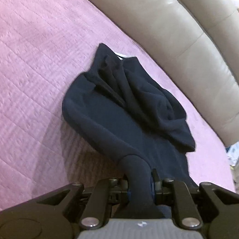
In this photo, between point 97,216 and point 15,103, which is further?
point 15,103

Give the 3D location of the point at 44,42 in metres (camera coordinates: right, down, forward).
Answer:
(-0.214, -0.214, 0.417)

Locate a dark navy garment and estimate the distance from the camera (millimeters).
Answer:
[119, 114], 483 millimeters

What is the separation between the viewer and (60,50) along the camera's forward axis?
0.45 metres

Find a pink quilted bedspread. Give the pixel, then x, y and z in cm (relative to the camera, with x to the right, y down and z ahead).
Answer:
(16, 78), at (-21.7, -8.7, 30.6)

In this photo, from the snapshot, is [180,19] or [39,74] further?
[180,19]

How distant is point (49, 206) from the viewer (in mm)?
67

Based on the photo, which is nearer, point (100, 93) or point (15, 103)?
point (15, 103)

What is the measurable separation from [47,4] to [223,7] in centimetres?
90.2

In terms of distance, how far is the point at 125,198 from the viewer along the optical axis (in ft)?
0.32

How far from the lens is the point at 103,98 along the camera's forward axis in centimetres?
47.6

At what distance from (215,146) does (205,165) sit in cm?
34.3

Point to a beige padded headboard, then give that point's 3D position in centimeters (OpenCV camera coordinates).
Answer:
(188, 36), at (36.7, -47.2, 84.0)

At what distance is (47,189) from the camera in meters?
0.25

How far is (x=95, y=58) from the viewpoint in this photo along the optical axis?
55.1cm

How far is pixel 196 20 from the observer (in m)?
0.83

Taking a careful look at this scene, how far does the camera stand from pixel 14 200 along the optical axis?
0.20m

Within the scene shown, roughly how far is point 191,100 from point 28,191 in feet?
3.48

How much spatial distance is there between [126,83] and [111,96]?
7.5 centimetres

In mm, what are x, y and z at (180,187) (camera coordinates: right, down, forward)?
(34, 38, 87)
